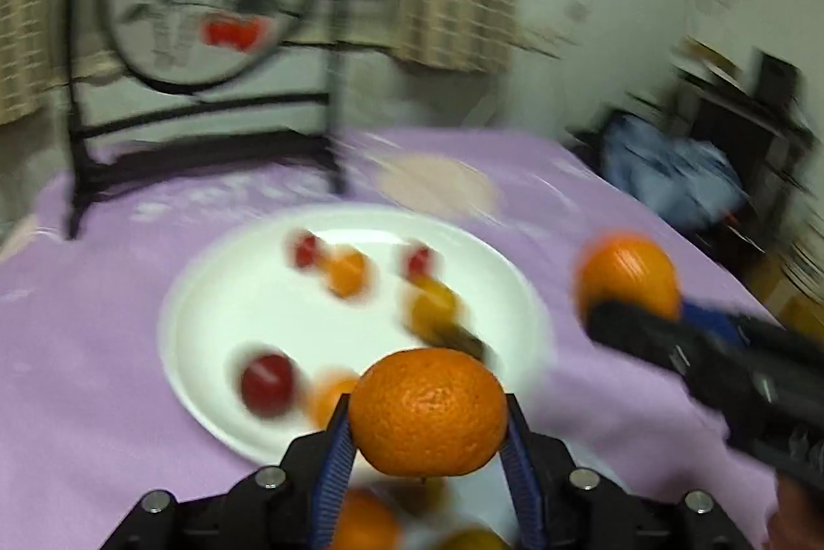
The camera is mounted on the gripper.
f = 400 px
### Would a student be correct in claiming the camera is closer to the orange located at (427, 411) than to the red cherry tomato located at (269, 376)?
Yes

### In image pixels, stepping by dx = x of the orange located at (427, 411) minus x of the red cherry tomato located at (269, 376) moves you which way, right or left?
Right

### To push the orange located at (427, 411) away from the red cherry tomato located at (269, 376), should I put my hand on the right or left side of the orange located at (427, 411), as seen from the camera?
Left

